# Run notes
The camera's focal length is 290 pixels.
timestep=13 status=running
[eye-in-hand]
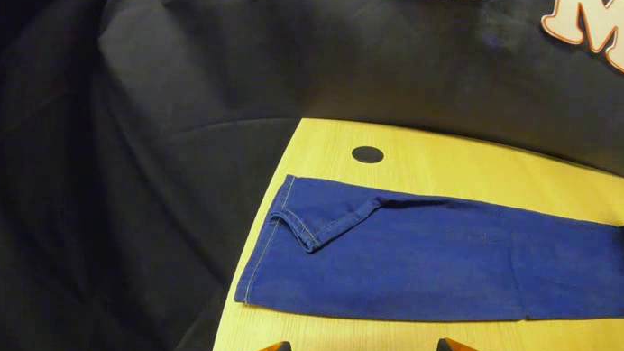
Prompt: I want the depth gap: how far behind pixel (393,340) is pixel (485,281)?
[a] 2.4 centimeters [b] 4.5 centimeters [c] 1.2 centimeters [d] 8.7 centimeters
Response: b

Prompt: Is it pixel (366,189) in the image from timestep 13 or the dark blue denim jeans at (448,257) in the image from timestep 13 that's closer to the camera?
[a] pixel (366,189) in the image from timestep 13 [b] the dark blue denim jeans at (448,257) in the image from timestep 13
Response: b

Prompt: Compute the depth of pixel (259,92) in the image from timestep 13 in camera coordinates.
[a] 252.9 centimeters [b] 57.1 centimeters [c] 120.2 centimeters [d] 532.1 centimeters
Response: b

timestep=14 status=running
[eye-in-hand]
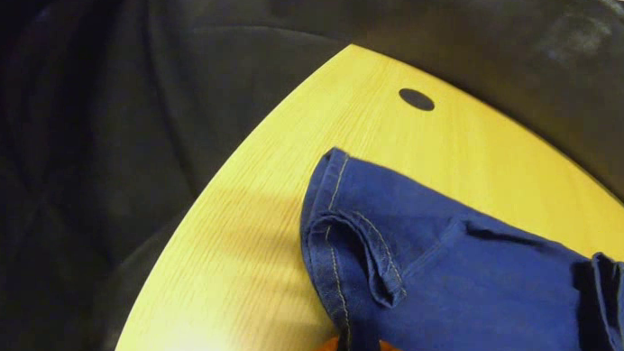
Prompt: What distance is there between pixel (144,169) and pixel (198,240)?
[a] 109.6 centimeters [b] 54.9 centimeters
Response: b

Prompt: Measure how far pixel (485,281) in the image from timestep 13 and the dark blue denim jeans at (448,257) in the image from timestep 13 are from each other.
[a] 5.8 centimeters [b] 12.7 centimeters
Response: a

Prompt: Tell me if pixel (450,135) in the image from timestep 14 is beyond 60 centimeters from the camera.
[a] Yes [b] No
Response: b

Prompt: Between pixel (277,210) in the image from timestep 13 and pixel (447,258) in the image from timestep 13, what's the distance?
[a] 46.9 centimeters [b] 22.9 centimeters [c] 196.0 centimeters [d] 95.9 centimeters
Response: b

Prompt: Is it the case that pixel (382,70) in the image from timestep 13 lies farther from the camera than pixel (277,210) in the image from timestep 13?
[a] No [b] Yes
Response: b

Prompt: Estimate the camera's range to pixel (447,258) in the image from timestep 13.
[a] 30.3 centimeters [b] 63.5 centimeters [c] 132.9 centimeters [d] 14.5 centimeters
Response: a

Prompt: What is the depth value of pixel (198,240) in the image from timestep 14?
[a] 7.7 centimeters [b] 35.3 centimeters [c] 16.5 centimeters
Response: c

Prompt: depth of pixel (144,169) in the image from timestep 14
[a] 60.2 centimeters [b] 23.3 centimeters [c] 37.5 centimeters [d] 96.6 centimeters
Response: a

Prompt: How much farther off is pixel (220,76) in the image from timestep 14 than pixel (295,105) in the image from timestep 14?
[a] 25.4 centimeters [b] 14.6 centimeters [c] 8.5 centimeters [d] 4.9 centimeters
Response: a

